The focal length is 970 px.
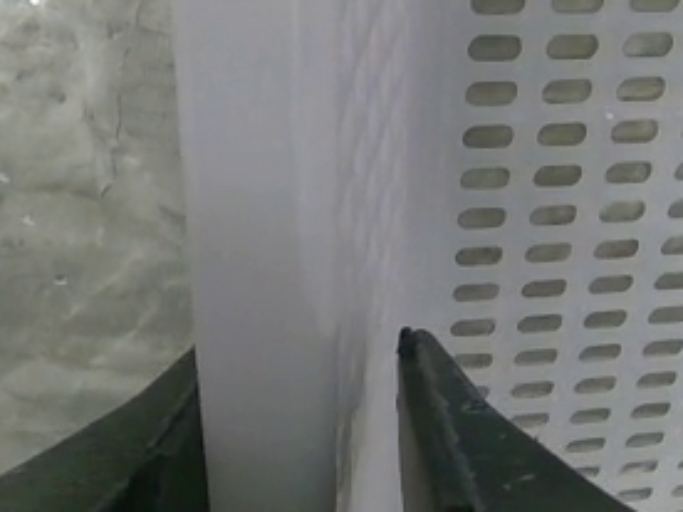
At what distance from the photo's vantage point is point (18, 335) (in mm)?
218

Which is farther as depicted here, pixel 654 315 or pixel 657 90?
pixel 654 315

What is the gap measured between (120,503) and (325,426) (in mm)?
31

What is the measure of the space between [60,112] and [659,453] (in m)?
0.173

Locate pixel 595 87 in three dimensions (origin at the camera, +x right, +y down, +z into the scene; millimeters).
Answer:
(53, -35, 200)

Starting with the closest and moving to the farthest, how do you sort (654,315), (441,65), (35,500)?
(35,500)
(441,65)
(654,315)

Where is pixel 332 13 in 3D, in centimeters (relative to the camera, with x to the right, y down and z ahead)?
(-0.1, -2.2, 8.9)

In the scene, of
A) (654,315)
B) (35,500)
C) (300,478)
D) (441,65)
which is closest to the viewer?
(35,500)

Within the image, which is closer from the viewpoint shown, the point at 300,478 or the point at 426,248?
the point at 300,478

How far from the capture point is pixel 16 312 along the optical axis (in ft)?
0.706

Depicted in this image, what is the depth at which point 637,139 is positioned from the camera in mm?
208

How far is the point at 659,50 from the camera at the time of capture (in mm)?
199

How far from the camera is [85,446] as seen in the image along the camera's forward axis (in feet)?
0.314

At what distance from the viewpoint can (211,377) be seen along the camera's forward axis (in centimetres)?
10.2

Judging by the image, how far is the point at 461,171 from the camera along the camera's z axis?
0.673 feet

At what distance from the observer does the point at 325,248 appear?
0.100 meters

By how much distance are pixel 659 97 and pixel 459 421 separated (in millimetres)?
125

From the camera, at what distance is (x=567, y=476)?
0.089 m

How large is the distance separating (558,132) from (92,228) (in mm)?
101

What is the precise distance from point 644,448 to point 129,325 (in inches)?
5.35

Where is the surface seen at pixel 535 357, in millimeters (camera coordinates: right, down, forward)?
(47, 24, 234)

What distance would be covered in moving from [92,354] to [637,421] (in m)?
0.137

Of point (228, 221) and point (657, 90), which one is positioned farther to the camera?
point (657, 90)
